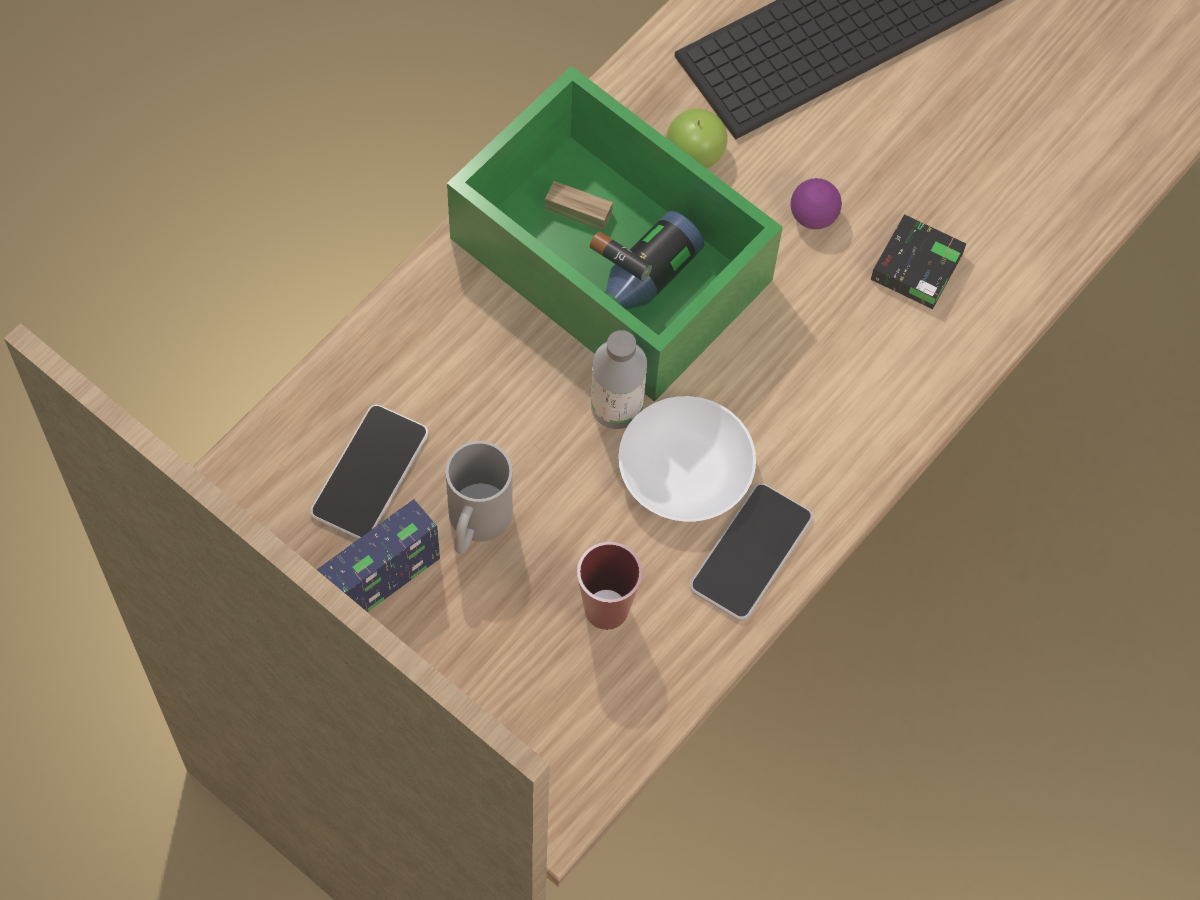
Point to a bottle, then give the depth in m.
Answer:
(618, 381), 2.555 m

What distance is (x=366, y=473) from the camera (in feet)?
8.579

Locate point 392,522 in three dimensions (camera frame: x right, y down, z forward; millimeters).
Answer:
(-210, 73, 2504)

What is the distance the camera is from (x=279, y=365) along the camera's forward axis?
3542 mm

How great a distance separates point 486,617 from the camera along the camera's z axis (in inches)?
100.80

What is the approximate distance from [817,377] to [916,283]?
0.153m

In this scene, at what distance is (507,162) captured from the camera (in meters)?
2.696

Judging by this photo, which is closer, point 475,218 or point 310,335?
point 475,218

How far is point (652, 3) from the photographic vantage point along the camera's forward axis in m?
3.816

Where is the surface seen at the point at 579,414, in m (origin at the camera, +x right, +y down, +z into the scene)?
(-0.022, -0.038, 2.659)

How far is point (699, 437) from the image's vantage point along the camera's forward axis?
2647 mm

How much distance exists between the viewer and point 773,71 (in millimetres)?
2827

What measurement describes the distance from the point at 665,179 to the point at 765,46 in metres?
0.244

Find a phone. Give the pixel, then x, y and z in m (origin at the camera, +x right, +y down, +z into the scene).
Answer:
(369, 472), at (-0.244, 0.024, 2.615)

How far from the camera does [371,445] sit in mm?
2628

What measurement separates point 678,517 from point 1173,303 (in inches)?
51.85

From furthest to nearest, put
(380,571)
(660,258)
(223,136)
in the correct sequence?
1. (223,136)
2. (660,258)
3. (380,571)

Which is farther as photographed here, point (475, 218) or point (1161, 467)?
point (1161, 467)

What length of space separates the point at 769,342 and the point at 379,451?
0.443m
